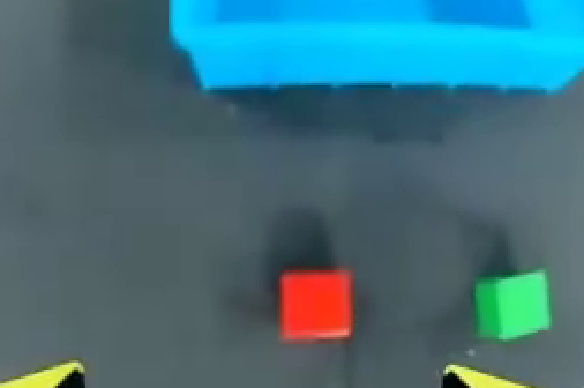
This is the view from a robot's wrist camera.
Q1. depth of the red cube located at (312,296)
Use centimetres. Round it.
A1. Around 22 centimetres.

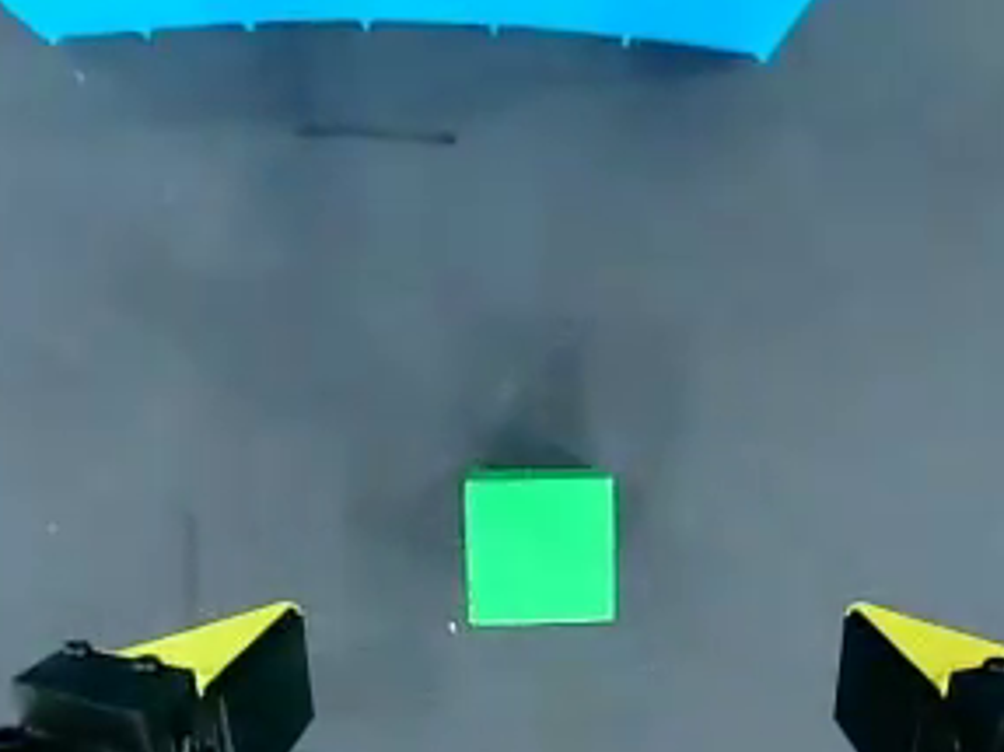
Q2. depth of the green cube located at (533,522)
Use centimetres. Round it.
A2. Around 14 centimetres.

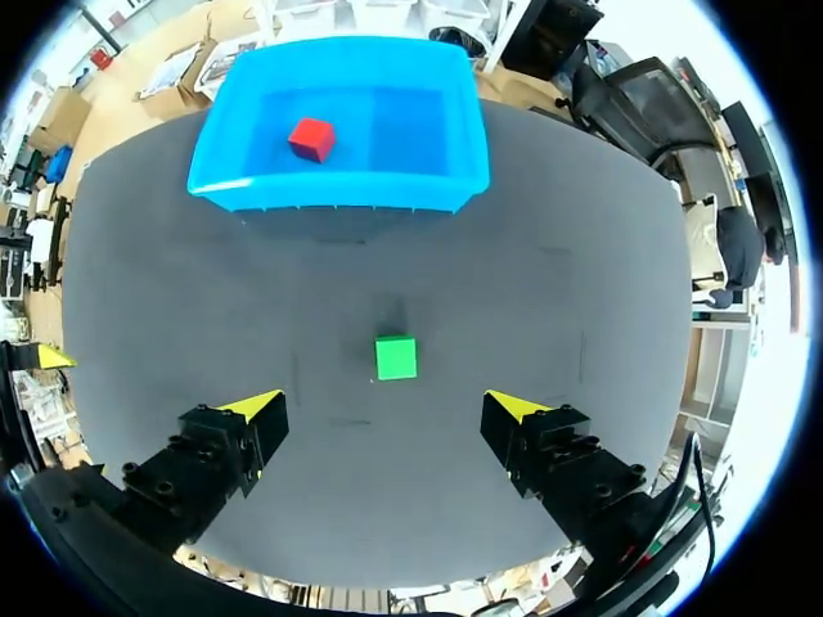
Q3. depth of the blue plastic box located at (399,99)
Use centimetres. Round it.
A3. Around 23 centimetres.

